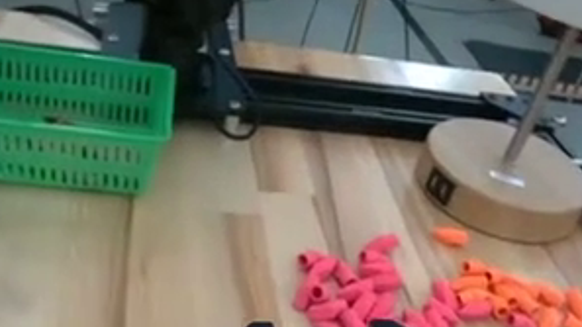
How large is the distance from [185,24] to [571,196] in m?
0.338

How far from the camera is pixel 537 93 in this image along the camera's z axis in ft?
1.665

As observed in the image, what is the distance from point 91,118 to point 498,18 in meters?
3.645

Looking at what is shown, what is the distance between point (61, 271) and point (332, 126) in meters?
0.293

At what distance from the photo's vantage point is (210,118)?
555 millimetres

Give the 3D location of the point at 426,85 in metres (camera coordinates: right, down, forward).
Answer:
(0.147, -0.084, 0.714)

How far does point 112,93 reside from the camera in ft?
1.673

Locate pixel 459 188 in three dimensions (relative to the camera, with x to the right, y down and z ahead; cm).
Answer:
(13.1, 2.1, 50.2)

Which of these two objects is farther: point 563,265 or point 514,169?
point 514,169

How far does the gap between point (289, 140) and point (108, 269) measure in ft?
0.740

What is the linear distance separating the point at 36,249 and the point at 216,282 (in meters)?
0.114

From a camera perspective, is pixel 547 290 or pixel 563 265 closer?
pixel 547 290

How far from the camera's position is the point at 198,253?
1.364 ft

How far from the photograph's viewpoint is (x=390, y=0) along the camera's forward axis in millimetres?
3581

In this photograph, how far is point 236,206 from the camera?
0.467m

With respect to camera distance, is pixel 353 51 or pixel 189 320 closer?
pixel 189 320

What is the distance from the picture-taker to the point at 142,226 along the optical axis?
0.427m

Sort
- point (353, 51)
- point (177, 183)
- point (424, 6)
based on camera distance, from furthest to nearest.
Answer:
point (424, 6) > point (353, 51) > point (177, 183)

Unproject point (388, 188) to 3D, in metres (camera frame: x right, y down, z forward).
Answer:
(0.081, 0.022, 0.531)

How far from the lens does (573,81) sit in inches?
126.47

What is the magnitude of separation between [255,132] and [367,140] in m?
0.106

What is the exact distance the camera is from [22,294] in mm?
355

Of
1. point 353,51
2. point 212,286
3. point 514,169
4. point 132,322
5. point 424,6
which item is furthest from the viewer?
point 424,6
